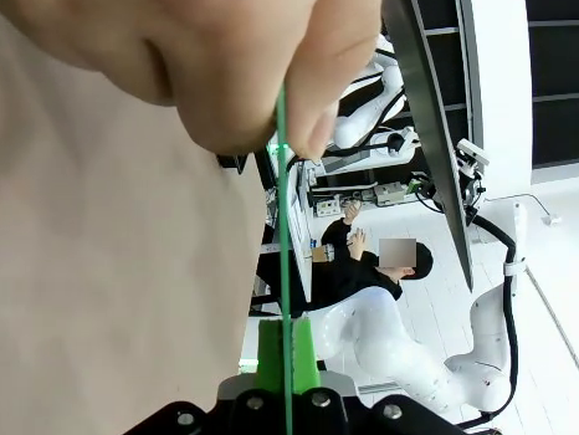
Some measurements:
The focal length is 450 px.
Operator: How far into the scene is the spot at (141, 250), counting from the camera?
Robot: Roughly 15.4 in.
Operator: Which sits in front relative to the camera, the spot at (216, 358) or the spot at (282, 403)?
Robot: The spot at (282, 403).
Operator: What distance separates the spot at (570, 245) from the camera?
Robot: Roughly 162.3 in.
Operator: Is the spot at (67, 199) more in the foreground than the spot at (59, 431)?
Robot: No.
Operator: How far away does the spot at (359, 177) sit from the point where this was shot?
Robot: Roughly 215.2 in.
Operator: Straight-line distance, the spot at (67, 199) to the spot at (141, 250)?
Robot: Roughly 4.4 in.
Operator: Give an estimate of the distance between the spot at (359, 177) and the spot at (59, 431).
Robot: Roughly 211.3 in.
